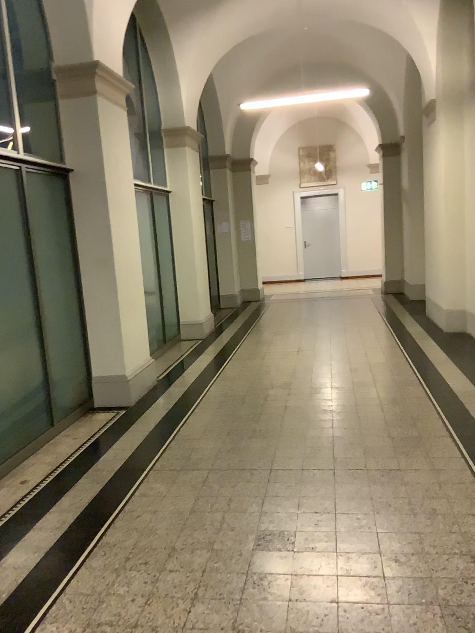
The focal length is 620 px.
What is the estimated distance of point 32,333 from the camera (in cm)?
470

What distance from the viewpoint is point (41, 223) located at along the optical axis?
489 centimetres

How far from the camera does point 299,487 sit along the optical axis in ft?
12.0

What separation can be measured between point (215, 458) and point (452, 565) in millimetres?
1891

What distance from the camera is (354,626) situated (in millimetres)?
2352

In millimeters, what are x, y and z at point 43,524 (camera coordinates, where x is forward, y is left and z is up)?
(3372, 1071, -1154)

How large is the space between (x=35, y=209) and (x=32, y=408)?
1.55 m

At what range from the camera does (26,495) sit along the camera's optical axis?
3.76m

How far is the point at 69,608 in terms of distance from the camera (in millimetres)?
2566

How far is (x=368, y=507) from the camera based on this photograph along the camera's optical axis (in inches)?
130

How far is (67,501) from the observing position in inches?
144

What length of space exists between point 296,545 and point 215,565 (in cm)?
41

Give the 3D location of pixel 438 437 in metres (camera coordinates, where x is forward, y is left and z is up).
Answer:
(4.27, -1.38, -0.84)

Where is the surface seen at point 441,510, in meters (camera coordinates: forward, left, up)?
(3.21, -1.06, -1.01)

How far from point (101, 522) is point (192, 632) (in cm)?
112

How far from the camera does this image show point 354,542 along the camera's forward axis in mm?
2956

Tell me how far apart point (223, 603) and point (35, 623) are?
30.4 inches
